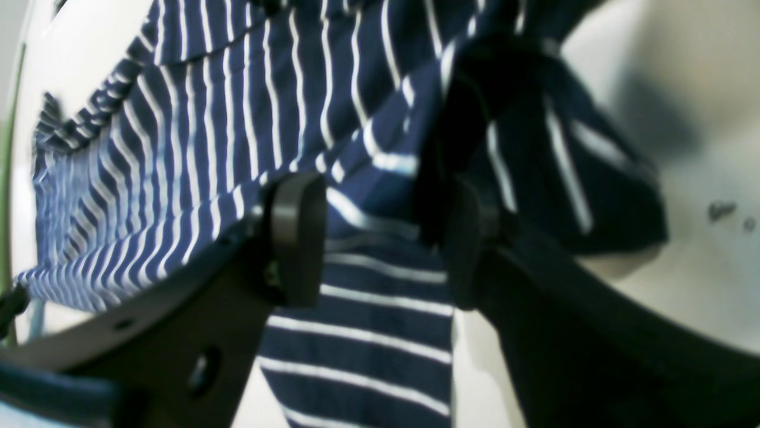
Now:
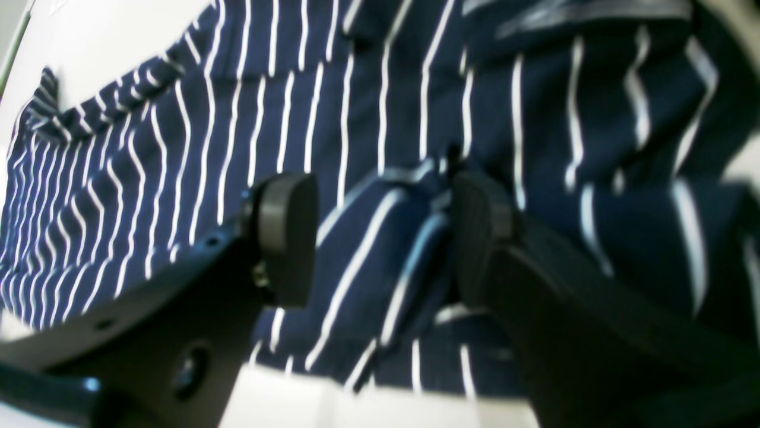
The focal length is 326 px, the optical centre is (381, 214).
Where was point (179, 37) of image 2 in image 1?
[134, 36]
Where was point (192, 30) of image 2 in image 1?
[142, 27]
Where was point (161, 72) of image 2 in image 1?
[127, 70]
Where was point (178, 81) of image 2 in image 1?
[140, 74]
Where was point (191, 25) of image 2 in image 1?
[143, 23]
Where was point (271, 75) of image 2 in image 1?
[209, 51]
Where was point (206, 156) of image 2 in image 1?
[175, 137]
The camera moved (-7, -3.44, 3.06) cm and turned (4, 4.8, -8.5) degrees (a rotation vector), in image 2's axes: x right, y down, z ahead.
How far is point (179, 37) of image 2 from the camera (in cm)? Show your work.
In image 1: (134, 36)
Lens distortion: small
Without the rotation = (134, 36) rotated by (-4, -4.8, 8.5) degrees = (128, 17)
Disparity in x = 128 - 179 = -51 px
Pixels from centre = 128 - 381 = -253 px
Depth = (focal length * move right - pixels from centre * move ahead) / disparity = (326 * (-7) - (-253) * 3.06) / (-51) = (-2282 - (-774.18)) / (-51) = -1507.82 / (-51) = 29.6 cm
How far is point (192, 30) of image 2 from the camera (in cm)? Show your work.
In image 1: (142, 27)
Lens distortion: small
Without the rotation = (142, 27) rotated by (-4, -4.8, 8.5) degrees = (139, 10)
Disparity in x = 139 - 192 = -53 px
Pixels from centre = 139 - 381 = -242 px
Depth = (focal length * move right - pixels from centre * move ahead) / disparity = (326 * (-7) - (-242) * 3.06) / (-53) = (-2282 - (-740.52)) / (-53) = -1541.48 / (-53) = 29.1 cm
